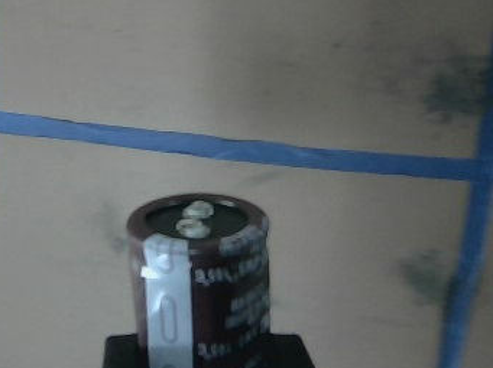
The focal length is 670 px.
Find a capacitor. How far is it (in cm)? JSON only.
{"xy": [198, 244], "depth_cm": 13.0}
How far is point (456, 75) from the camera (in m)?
0.292
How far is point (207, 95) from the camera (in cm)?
31.4
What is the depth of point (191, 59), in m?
0.312
